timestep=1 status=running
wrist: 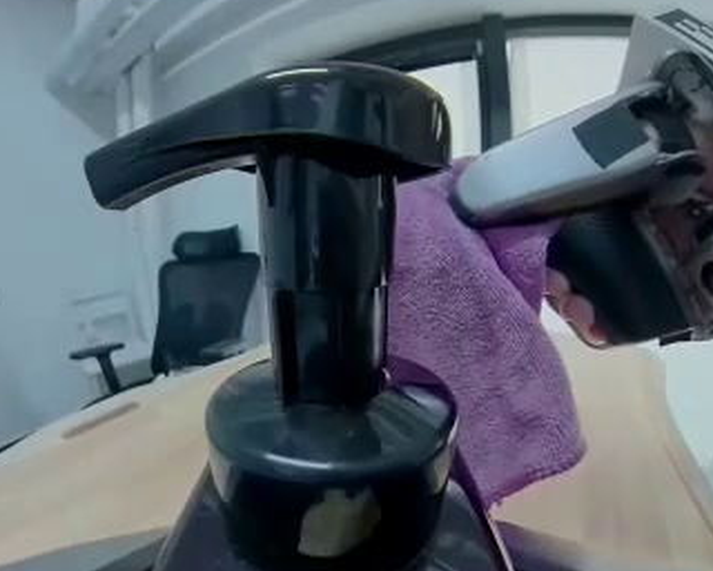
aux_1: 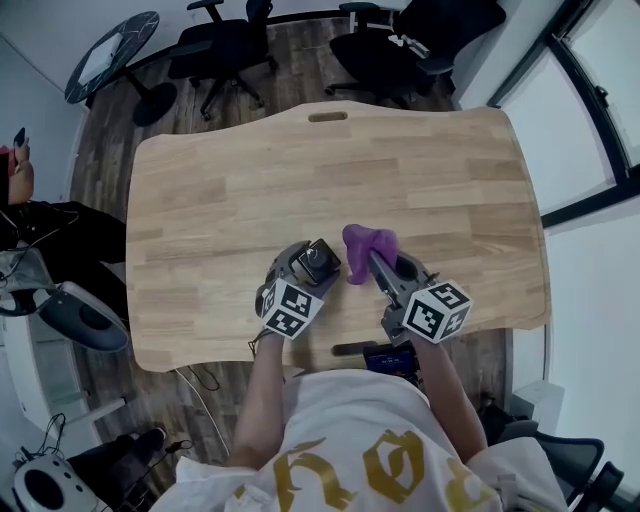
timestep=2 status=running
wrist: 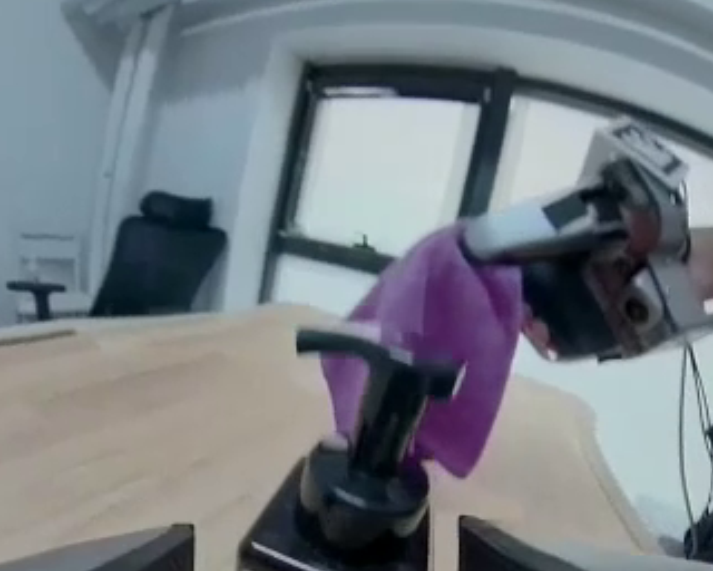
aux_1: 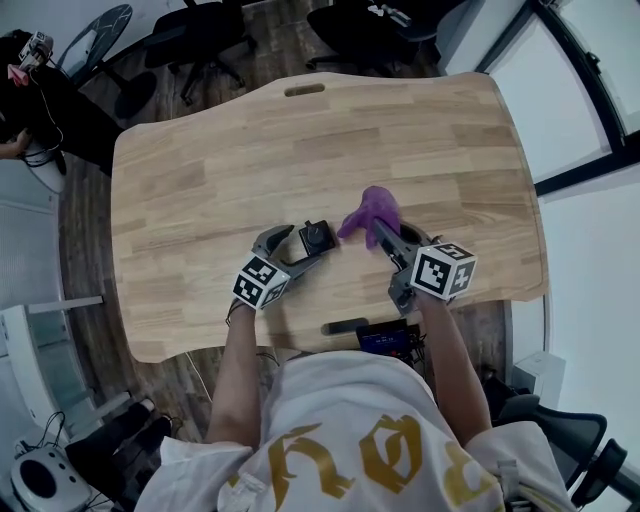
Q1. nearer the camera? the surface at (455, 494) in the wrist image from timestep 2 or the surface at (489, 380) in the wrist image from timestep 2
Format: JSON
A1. {"answer": "surface at (489, 380) in the wrist image from timestep 2"}

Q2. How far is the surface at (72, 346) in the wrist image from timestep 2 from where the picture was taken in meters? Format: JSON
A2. {"answer_m": 0.31}

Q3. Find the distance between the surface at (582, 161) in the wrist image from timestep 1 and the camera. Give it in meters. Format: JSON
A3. {"answer_m": 0.11}

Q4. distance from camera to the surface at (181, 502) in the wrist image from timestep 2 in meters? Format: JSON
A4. {"answer_m": 0.15}

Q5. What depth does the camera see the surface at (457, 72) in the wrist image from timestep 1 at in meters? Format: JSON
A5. {"answer_m": 1.28}

